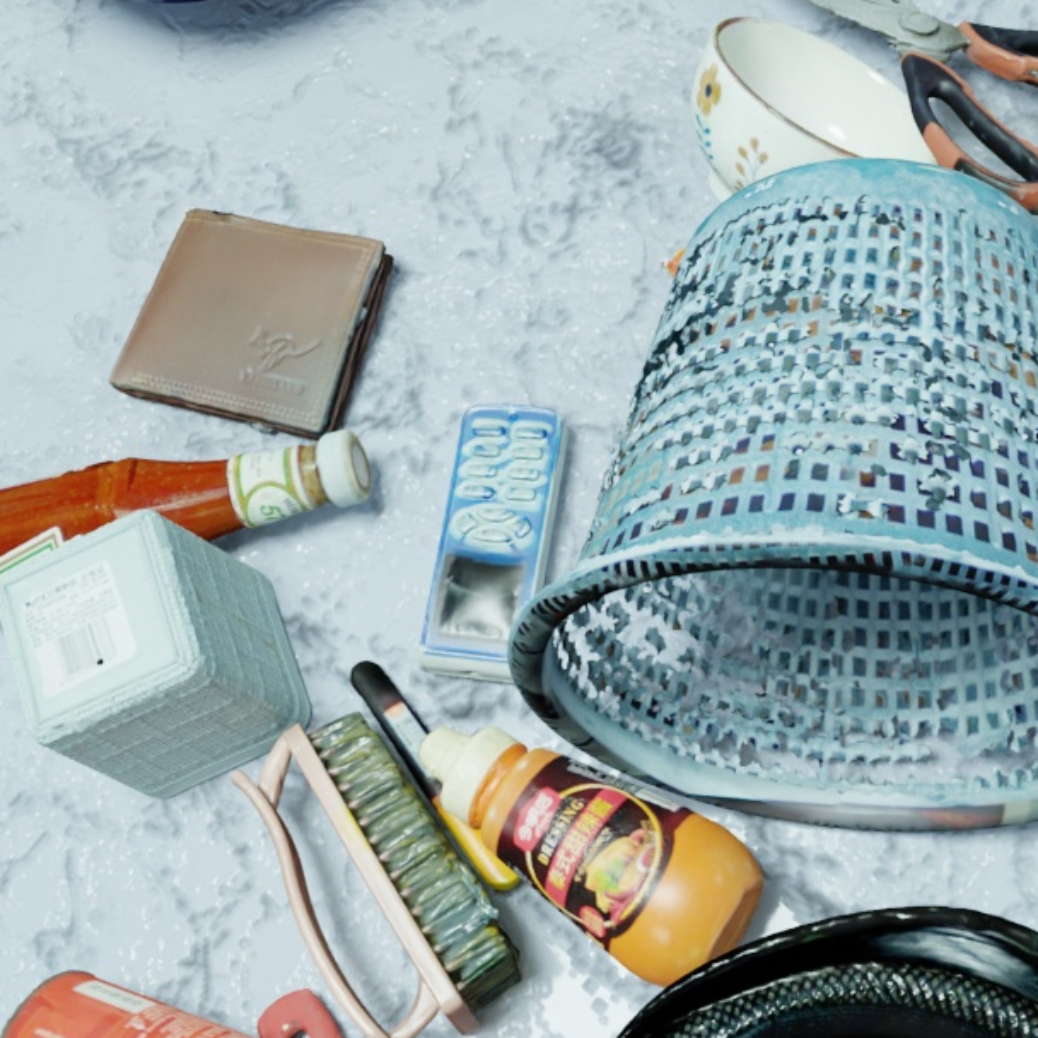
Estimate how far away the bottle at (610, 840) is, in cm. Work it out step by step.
Opposite edges: (437, 727), (710, 961)
True span across the view ≈ 14.4 cm
Apparent span = sqrt((710 - 437)^2 + (961 - 727)^2) = 360 px
Focal length ≈ 1570 px
Distance from the camera = focal length * true span / apparent span = 1570 * 14.4 / 360 = 62.8 cm
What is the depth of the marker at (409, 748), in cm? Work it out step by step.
Opposite edges: (361, 661), (508, 890)
True span across the view ≈ 11.8 cm
Apparent span = sqrt((508 - 361)^2 + (890 - 661)^2) = 272 px
Distance from the camera = focal length * true span / apparent span = 1570 * 11.8 / 272 = 68.1 cm
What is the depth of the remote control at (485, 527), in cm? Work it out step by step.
Opposite edges: (520, 406), (471, 678)
True span across the view ≈ 12.4 cm
Apparent span = sqrt((520 - 471)^2 + (678 - 406)^2) = 276 px
Distance from the camera = focal length * true span / apparent span = 1570 * 12.4 / 276 = 70.5 cm
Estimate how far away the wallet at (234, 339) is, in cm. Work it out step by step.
Opposite edges: (144, 301), (365, 353)
True span across the view ≈ 11.1 cm
Apparent span = sqrt((365 - 144)^2 + (353 - 301)^2) = 227 px
Distance from the camera = focal length * true span / apparent span = 1570 * 11.1 / 227 = 76.8 cm
